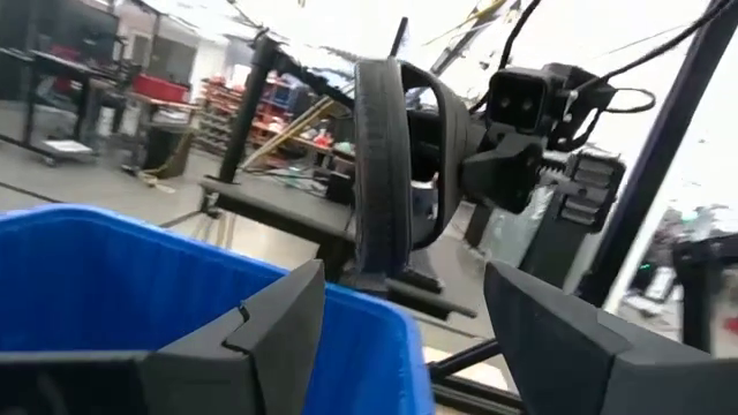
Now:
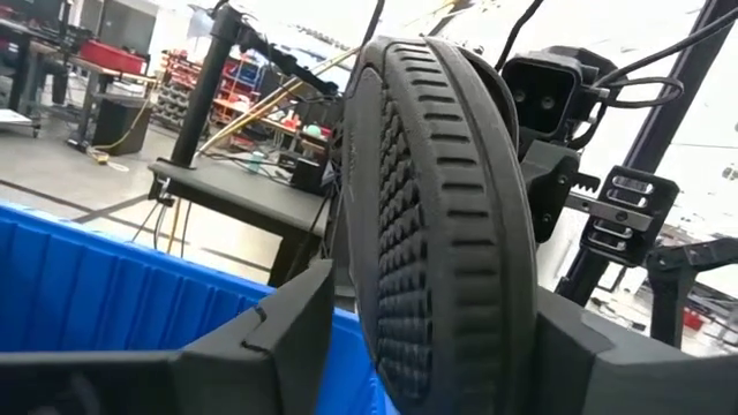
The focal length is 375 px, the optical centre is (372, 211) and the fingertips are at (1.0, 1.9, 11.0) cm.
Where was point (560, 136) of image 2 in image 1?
[541, 132]
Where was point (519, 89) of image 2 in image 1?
[505, 96]
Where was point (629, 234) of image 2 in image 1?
[596, 208]
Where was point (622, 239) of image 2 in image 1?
[592, 214]
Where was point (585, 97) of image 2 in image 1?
[557, 100]
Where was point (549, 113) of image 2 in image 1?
[529, 114]
